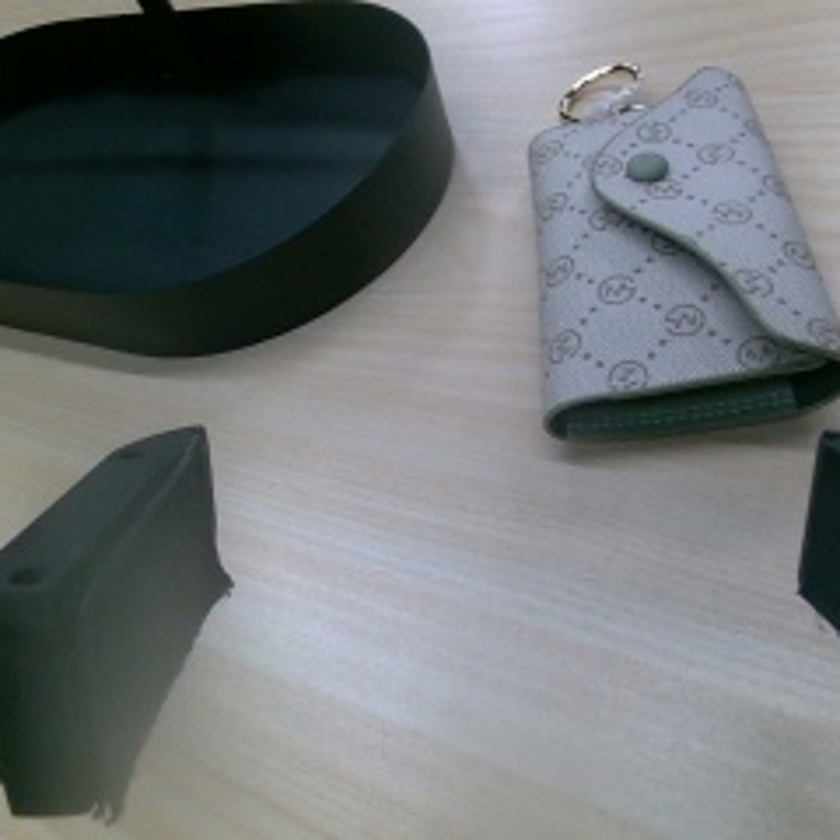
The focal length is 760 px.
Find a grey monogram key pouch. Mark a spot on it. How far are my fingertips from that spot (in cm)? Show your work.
Where the fingertips would meet: pixel (499, 463), depth ≈ 11.2 cm
Grey monogram key pouch: pixel (691, 334), depth ≈ 16.6 cm
Ahead = object depth - fingertip depth = 16.6 - 11.2 = 5.4 cm
Right of the fingertips ≈ 4.6 cm
Down from the fingertips ≈ -2.5 cm
Straight-line distance = √(ahead² + right² + down²) = √(5.4² + 4.6² + (-2.5)²) = 7.5 cm
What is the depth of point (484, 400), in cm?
19.7
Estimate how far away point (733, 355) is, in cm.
16.1
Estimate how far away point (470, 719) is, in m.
0.15
